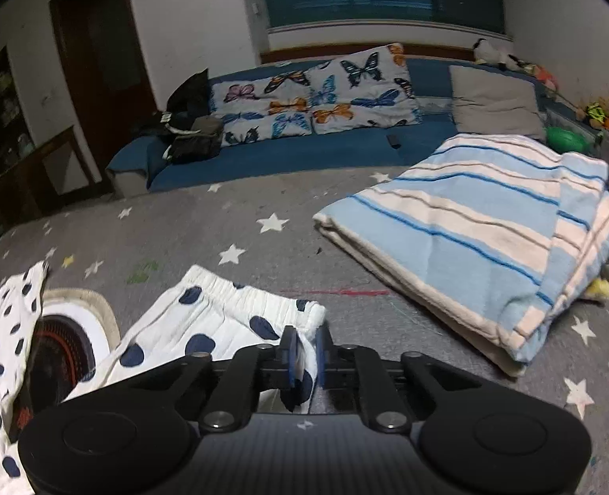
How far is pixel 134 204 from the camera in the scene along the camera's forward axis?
14.49 inches

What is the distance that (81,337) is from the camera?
196 mm

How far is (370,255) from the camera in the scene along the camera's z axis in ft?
0.655

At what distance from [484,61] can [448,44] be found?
488 mm

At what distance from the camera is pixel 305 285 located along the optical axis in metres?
0.208

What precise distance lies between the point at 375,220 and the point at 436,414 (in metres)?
0.172

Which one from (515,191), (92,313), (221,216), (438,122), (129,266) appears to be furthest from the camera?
(438,122)

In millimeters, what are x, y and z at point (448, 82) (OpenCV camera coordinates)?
(818, -953, 1340)

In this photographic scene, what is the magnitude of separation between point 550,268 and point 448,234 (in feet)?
0.232

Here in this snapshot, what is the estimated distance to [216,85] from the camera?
4.947 feet

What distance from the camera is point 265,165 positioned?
1164mm

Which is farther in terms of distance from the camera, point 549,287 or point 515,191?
point 515,191

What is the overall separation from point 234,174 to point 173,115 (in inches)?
23.50

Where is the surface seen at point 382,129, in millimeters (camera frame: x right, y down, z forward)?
(390, -595, 1364)

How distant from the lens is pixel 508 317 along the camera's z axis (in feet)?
0.396

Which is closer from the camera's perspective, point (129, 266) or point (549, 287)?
point (549, 287)

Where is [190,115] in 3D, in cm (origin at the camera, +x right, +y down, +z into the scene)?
(-60.3, -70.5, 137.0)

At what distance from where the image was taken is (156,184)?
3.910 ft

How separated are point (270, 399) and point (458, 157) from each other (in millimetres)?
246

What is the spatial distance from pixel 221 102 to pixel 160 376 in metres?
1.745

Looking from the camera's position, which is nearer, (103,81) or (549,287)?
(549,287)

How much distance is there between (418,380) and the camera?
73 mm

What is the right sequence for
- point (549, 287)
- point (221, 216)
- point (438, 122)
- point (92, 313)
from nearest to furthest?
1. point (549, 287)
2. point (92, 313)
3. point (221, 216)
4. point (438, 122)
